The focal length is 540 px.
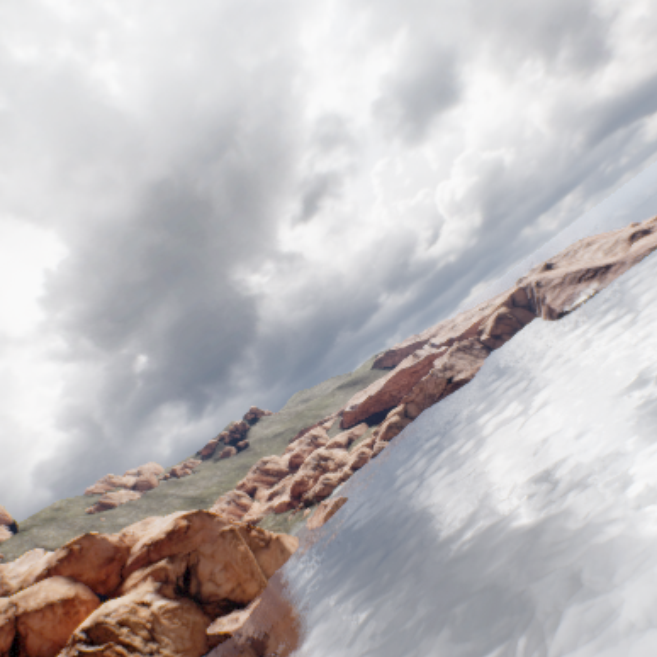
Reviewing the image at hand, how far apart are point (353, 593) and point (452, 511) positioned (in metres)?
15.7

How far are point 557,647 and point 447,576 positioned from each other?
19372 mm

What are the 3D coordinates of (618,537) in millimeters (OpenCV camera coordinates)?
(21445, 15629, 39041)

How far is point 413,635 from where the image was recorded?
46194 mm

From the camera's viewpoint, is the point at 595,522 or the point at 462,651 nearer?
the point at 462,651

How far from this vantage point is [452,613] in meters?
45.1

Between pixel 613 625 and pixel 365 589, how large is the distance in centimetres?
3614

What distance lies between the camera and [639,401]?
57771 mm

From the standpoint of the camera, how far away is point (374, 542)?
3004 inches

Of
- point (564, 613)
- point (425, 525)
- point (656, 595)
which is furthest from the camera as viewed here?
point (425, 525)

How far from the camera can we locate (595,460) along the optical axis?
52.3m

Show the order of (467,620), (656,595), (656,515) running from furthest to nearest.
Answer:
(467,620)
(656,515)
(656,595)

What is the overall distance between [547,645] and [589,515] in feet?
45.5

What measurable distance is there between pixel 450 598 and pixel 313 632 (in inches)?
892

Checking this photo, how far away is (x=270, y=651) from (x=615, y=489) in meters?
46.6

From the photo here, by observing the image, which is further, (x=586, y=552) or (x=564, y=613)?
(x=586, y=552)

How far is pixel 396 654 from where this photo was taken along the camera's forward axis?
45.3 meters

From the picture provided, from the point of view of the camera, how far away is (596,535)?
41.1 meters

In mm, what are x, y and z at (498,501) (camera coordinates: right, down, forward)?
(18994, 19700, 59521)

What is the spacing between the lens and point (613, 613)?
1279 inches

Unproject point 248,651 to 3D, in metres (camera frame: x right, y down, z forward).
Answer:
(-10.94, 44.46, 71.59)

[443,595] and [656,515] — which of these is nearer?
[656,515]

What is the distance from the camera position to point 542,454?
2483 inches
